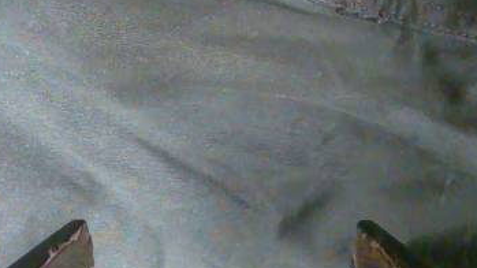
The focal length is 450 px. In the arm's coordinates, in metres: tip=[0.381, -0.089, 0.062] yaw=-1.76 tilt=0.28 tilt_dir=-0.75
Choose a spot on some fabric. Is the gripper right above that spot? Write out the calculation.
Fabric: at (227, 45)
Spot straight below the gripper: (193, 133)
Gap right in the image ≈ 0.013 m
Gap up in the image ≈ 0.033 m
Image right, in the arm's axes = (cos(yaw), sin(yaw)) = (cos(-1.76), sin(-1.76)) = (-0.188, -0.982)
Image up, in the arm's axes = (-sin(yaw), cos(yaw)) = (0.982, -0.188)
Move = gap right · image right + gap up · image up = 0.013 · (-0.188, -0.982) + 0.033 · (0.982, -0.188) = (0.030, -0.019) m
Target = tip + move = (0.381, -0.089) + (0.030, -0.019) = (0.411, -0.108) m
Length of the move = √(0.030² + (-0.019)²) = 0.036 m
Lined up (within 0.02 m)? 0.036 ≥ 0.02, so no
